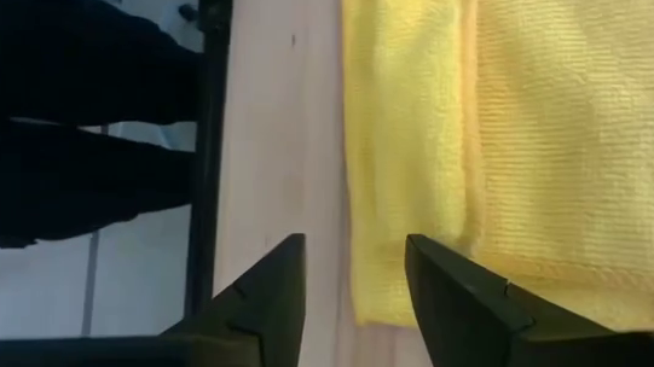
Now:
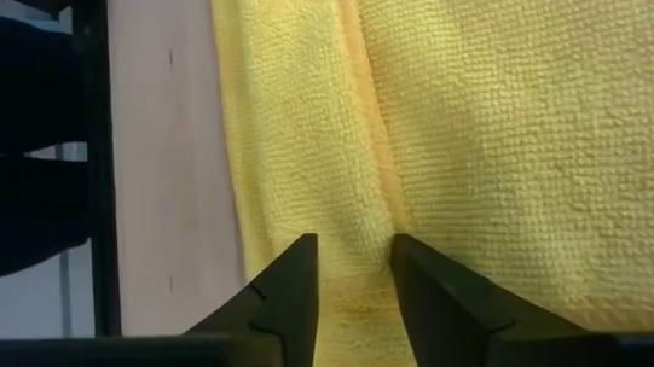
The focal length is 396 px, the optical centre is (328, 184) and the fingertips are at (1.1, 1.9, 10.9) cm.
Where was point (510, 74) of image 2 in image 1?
[631, 76]
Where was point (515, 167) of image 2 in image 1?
[629, 154]
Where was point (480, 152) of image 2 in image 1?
[596, 140]
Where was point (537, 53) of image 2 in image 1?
out of view
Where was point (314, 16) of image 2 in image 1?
[437, 14]
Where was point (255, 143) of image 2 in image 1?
[373, 120]
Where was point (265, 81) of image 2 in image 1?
[386, 66]
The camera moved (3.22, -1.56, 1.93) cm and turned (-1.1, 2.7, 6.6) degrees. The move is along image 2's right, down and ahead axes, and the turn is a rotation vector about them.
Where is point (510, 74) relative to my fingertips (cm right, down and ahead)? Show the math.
Match in image 1: (631, 76)
Lens distortion: small
Corrected for the turn = (631, 76) rotated by (1.1, -2.7, -6.6) degrees = (590, 39)
Disparity in x = 590 - 510 = 80 px
Pixels from centre = 590 - 328 = 262 px
Depth = (focal length * move right - pixels from centre * move ahead) / disparity = (396 * 3.22 - 262 * 1.93) / 80 = (1275.12 - 505.66) / 80 = 769.46 / 80 = 9.6 cm
Right of the camera = (x - centre x) * depth / focal length = (510 - 328) * 9.6 / 396 = 4.4 cm
Down from the camera = (y - centre y) * depth / focal length = (74 - 184) * 9.6 / 396 = -2.7 cm
From the fingertips = (right, down, depth) - fingertips = (4.4, -2.7, 9.6) - (1.1, 1.9, 10.9) = (3.3, -4.6, -1.3) cm
Between the fingers? no
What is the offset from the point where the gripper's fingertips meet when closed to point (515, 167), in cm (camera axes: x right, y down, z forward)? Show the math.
Match in image 1: (629, 154)
Lens distortion: small
Corrected for the turn = (629, 154) rotated by (1.1, -2.7, -6.6) degrees = (596, 115)
Disparity in x = 596 - 515 = 81 px
Pixels from centre = 596 - 328 = 268 px
Depth = (focal length * move right - pixels from centre * move ahead) / disparity = (396 * 3.22 - 268 * 1.93) / 81 = (1275.12 - 517.24) / 81 = 757.88 / 81 = 9.4 cm
Right of the camera = (x - centre x) * depth / focal length = (515 - 328) * 9.4 / 396 = 4.4 cm
Down from the camera = (y - centre y) * depth / focal length = (167 - 184) * 9.4 / 396 = -0.4 cm
From the fingertips = (right, down, depth) - fingertips = (4.4, -0.4, 9.4) - (1.1, 1.9, 10.9) = (3.3, -2.3, -1.5) cm
Between the fingers? no
